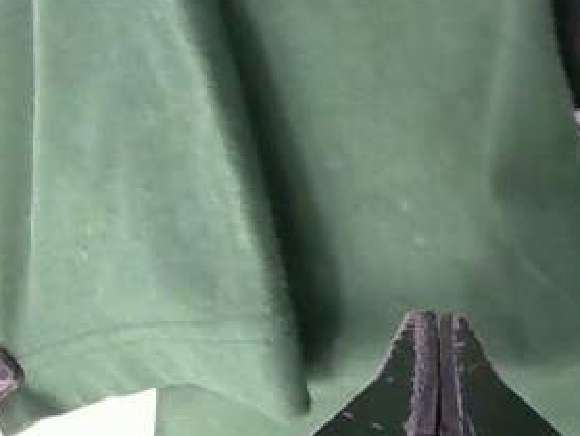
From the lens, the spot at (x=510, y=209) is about 15.5 cm away.
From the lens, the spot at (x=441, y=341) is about 12.8 cm away.
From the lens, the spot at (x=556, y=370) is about 15.5 cm away.
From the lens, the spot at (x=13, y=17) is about 25.9 cm away.
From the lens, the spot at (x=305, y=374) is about 21.0 cm away.
